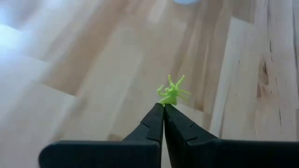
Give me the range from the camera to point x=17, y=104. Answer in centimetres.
13.6 cm
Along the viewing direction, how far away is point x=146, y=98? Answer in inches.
6.0 in
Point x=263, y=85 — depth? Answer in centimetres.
17.2 cm
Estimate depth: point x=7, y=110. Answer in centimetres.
13.3 cm
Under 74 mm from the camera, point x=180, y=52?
No
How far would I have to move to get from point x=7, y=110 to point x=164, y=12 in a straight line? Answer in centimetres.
19.6 cm
